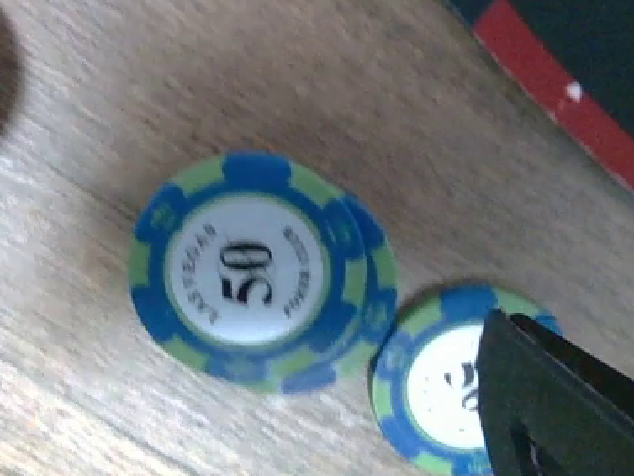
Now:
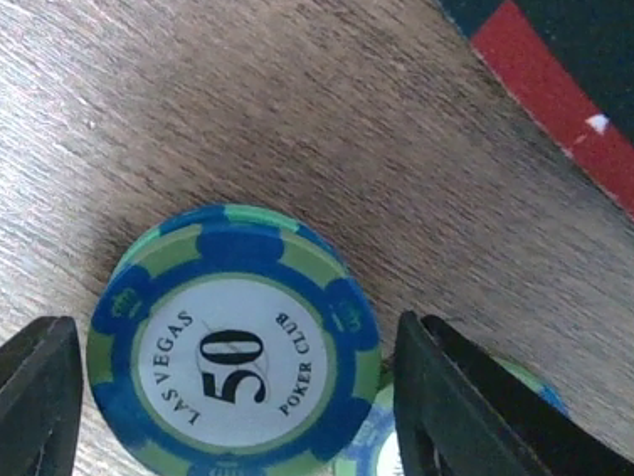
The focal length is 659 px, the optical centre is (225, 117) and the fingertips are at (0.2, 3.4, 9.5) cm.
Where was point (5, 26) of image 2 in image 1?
[100, 25]
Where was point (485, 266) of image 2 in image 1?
[490, 214]
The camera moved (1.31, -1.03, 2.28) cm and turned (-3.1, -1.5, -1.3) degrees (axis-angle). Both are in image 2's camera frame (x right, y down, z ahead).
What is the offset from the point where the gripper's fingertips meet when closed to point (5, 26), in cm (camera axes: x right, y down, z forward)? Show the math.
In image 1: (100, 25)
Lens distortion: small
Without the rotation = (100, 25) rotated by (3.1, 1.5, 1.3) degrees = (119, -14)
Parallax in x = 119 - 5 = 114 px
Pixels from centre = 119 - 225 = -106 px
Depth = (focal length × move right - pixels from centre × move ahead) / parallax = (659 × 1.31 - (-106) × 2.28) / 114 = (863.29 - (-241.68)) / 114 = 1104.97 / 114 = 9.7 cm
Right of the camera = (x - centre x) × depth / focal length = (5 - 225) × 9.7 / 659 = -3.2 cm
Down from the camera = (y - centre y) × depth / focal length = (26 - 117) × 9.7 / 659 = -1.3 cm
From the fingertips = (right, down, depth) - fingertips = (-3.2, -1.3, 9.7) - (0.2, 3.4, 9.5) = (-3.4, -4.7, 0.2) cm
Between the fingers? no
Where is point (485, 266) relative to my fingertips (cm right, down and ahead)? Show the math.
In image 1: (490, 214)
Lens distortion: small
Without the rotation = (490, 214) rotated by (3.1, 1.5, 1.3) degrees = (507, 185)
Parallax in y = 185 - 266 = -81 px
Pixels from centre = 185 - 117 = 68 px
Depth = (focal length × move down - pixels from centre × move ahead) / parallax = (659 × (-1.03) - 68 × 2.28) / (-81) = (-678.77 - 155.04) / (-81) = -833.81 / (-81) = 10.3 cm
Right of the camera = (x - centre x) × depth / focal length = (485 - 225) × 10.3 / 659 = 4.1 cm
Down from the camera = (y - centre y) × depth / focal length = (266 - 117) × 10.3 / 659 = 2.3 cm
From the fingertips = (right, down, depth) - fingertips = (4.1, 2.3, 10.3) - (0.2, 3.4, 9.5) = (3.9, -1.1, 0.8) cm
Between the fingers? maybe
